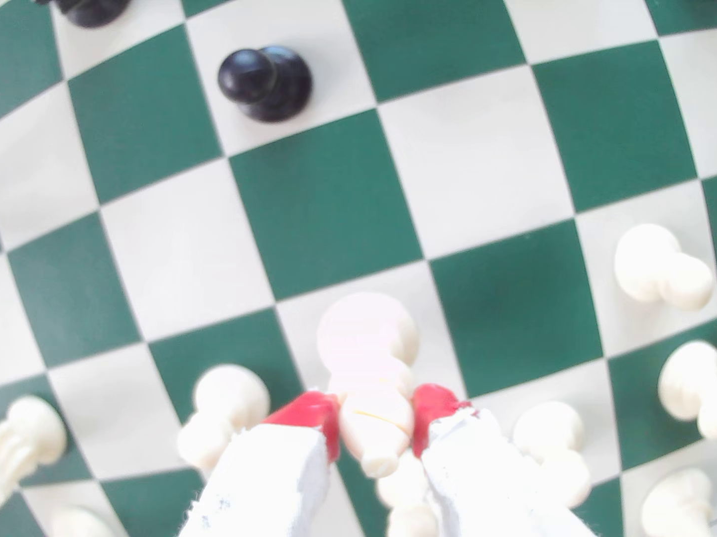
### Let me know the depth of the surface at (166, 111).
Close to 5.4in.

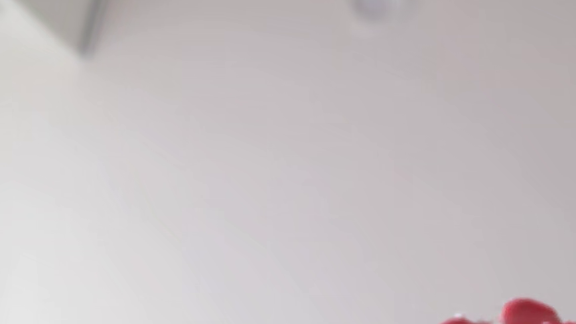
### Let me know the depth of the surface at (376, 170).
Close to 26.0in.

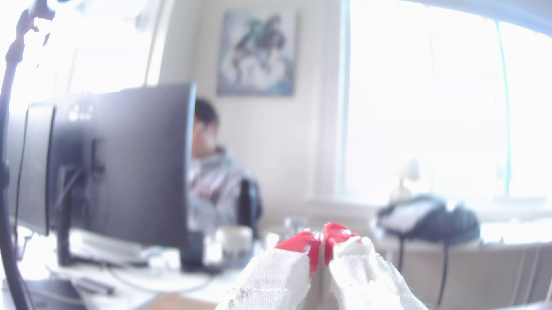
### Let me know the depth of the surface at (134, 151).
Close to 20.1in.

